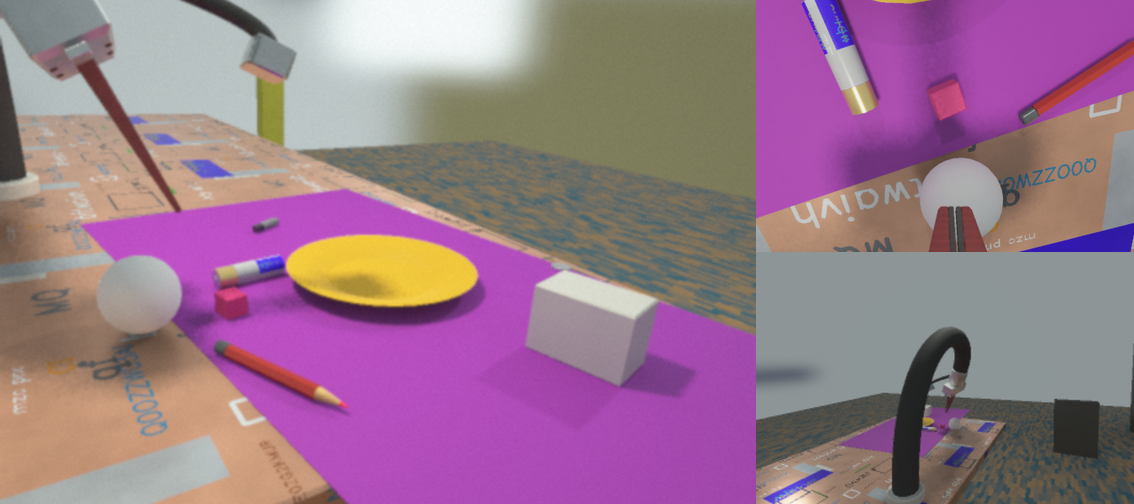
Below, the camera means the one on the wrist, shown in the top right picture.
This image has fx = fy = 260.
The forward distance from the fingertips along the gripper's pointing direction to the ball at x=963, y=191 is 2.7 cm.
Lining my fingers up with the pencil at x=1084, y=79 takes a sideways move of 9.7 cm right.
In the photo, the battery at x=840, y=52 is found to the left of the gripper.
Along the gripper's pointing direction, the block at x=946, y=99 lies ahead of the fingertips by 7.5 cm.
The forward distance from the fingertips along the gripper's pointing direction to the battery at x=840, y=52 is 7.9 cm.
